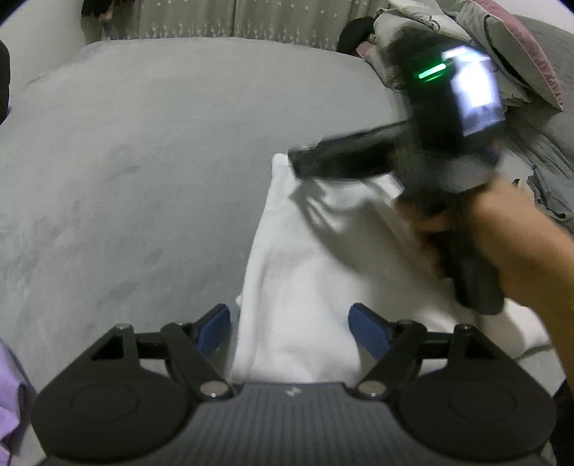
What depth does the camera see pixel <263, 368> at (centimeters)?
14 centimeters
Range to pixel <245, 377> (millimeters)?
133 millimeters
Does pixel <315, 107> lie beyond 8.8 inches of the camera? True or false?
True
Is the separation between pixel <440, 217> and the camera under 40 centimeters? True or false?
True
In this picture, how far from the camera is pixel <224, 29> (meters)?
1.56 meters
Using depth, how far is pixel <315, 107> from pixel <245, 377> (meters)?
0.44 meters
